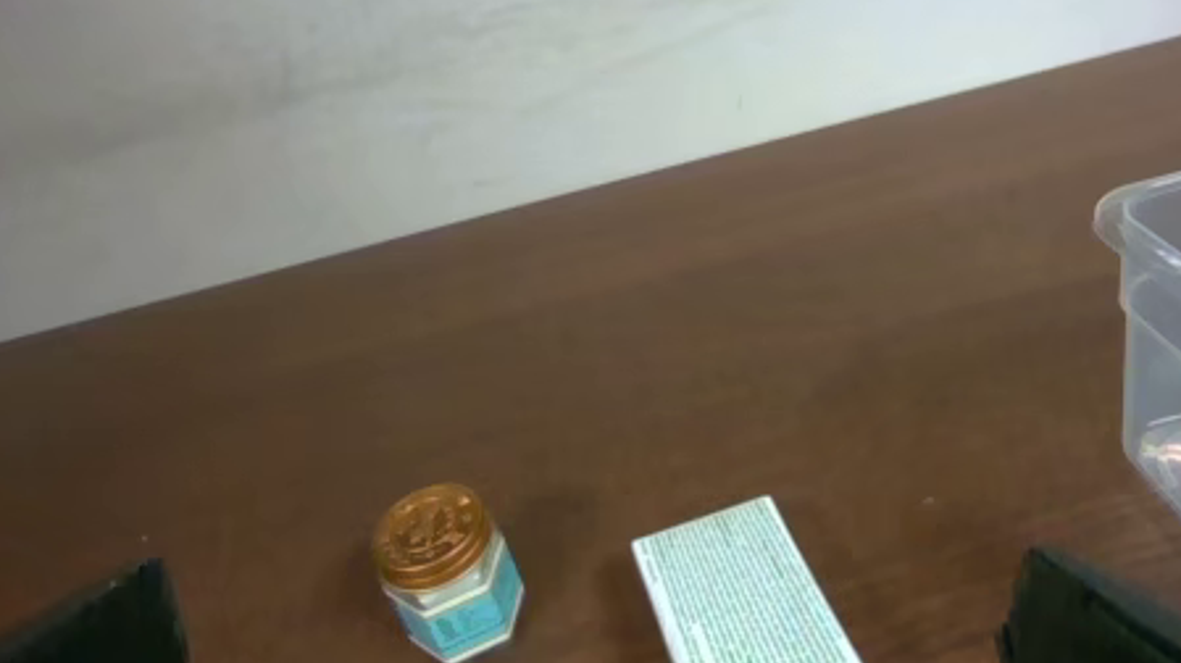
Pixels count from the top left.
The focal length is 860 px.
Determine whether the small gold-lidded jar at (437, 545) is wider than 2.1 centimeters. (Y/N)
Y.
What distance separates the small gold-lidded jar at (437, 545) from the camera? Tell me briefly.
From the viewpoint of this photo, the small gold-lidded jar at (437, 545) is 0.281 meters away.
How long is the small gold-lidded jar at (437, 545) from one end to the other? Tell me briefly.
The estimated length of the small gold-lidded jar at (437, 545) is 0.059 meters.
